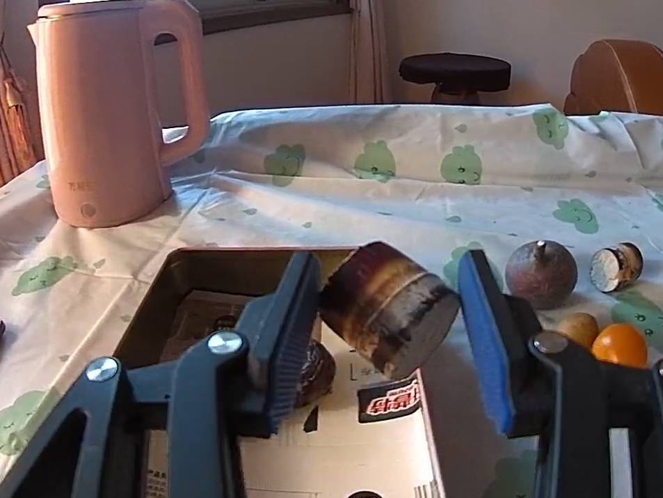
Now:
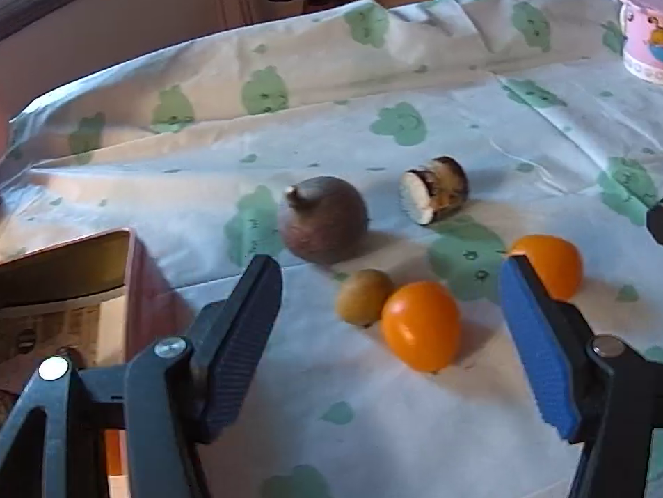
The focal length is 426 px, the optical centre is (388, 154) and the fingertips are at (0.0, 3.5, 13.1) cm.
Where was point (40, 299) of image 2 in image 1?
[243, 291]
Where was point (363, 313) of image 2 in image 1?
[582, 342]
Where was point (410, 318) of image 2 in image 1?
[617, 348]
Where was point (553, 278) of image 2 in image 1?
out of view
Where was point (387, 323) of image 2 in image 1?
[599, 350]
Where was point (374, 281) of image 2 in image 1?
[588, 321]
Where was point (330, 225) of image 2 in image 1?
[557, 277]
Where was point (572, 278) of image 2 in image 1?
out of view
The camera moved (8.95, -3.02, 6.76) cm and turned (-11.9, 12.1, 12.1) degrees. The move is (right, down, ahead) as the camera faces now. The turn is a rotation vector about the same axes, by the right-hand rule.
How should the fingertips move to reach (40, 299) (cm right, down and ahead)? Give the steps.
In image 1: (243, 291)
Lens distortion: too large to triangulate
Depth by eye ≈ 19.2 cm
Right of the camera ≈ -22.2 cm
Down from the camera ≈ 9.2 cm
From the fingertips = (right, down, depth) - fingertips = (-22.2, 9.2, 19.2) - (0.0, 3.5, 13.1) = (-22.2, 5.7, 6.1) cm
Between the fingers? no
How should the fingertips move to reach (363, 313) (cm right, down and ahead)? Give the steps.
In image 1: (582, 342)
Lens distortion: too large to triangulate
Depth by eye ≈ 18.5 cm
Right of the camera ≈ -1.1 cm
Down from the camera ≈ 7.3 cm
From the fingertips = (right, down, depth) - fingertips = (-1.1, 7.3, 18.5) - (0.0, 3.5, 13.1) = (-1.1, 3.8, 5.4) cm
Between the fingers? no
